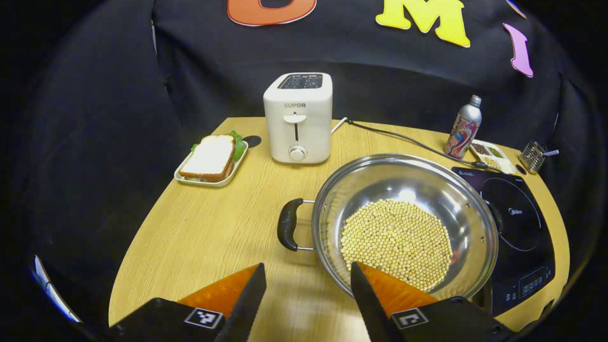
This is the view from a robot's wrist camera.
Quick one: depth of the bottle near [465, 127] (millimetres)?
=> 344 mm
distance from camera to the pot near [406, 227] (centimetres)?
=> 26.9 cm
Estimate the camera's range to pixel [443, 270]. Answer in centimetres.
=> 19.9 cm
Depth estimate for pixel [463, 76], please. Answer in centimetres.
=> 46.1 cm
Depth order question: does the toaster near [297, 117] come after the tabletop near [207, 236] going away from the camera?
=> yes
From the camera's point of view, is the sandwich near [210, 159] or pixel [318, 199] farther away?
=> the sandwich near [210, 159]
